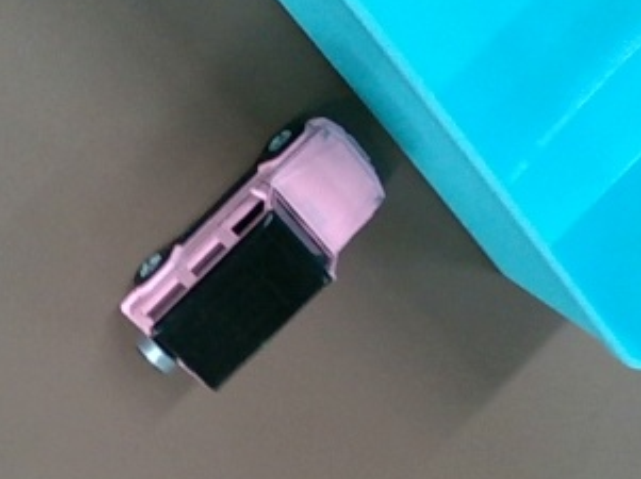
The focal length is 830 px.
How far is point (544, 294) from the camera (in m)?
0.381
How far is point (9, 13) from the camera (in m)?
0.323
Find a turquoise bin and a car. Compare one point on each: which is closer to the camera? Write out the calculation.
Turquoise bin: at (627, 43), depth ≈ 39.9 cm
Car: at (209, 299), depth ≈ 34.0 cm
Depths: 34.0 < 39.9
Closer to the camera: car
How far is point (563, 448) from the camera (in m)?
0.479
